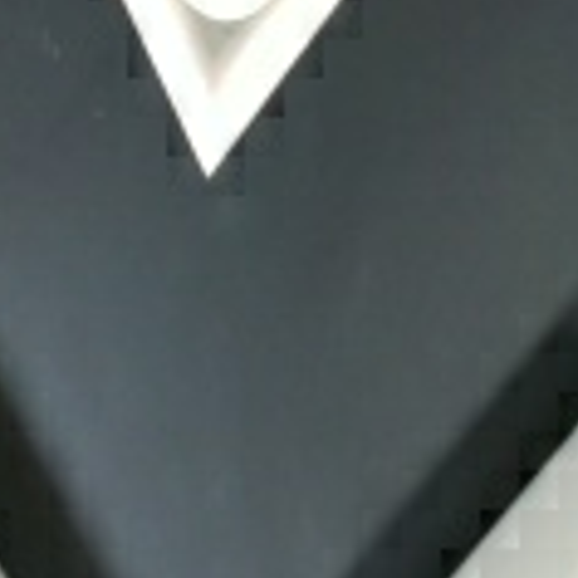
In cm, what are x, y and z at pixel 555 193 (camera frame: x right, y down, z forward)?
(6.8, -1.4, 20.1)

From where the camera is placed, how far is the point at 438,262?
20.2cm

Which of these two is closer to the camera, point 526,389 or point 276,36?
point 276,36

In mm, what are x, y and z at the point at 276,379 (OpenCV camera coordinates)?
(-3, 13, 204)

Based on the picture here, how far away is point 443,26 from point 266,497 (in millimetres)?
83

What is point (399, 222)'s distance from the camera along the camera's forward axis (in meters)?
0.199

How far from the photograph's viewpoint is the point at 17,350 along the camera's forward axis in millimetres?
195

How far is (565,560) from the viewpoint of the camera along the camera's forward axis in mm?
200

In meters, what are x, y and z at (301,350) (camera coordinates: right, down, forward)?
(0.003, 0.009, 0.203)

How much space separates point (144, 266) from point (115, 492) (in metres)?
0.036

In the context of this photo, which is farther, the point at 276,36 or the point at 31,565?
the point at 31,565

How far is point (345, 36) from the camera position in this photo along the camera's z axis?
0.616 ft

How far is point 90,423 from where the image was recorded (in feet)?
0.659

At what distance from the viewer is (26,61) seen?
18.2cm

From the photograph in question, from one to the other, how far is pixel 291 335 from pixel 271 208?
0.020 m

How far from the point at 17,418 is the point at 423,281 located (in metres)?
0.107

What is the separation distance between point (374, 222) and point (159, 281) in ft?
0.183

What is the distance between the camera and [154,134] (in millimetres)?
188

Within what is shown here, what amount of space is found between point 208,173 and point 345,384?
4.9 cm

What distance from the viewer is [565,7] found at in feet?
0.627
